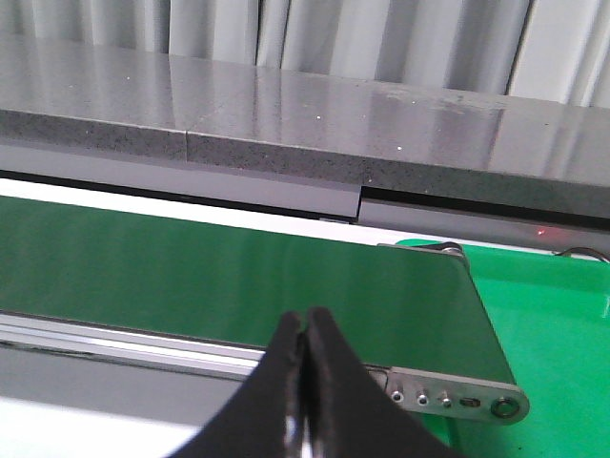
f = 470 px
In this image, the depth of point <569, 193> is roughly 553 millimetres.
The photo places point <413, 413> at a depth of 288 millimetres.
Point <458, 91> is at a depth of 1101 millimetres.
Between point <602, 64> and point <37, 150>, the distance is 1118 millimetres.
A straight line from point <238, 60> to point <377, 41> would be 325 millimetres long.
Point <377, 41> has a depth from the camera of 1057 millimetres.
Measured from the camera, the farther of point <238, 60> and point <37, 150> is point <238, 60>.
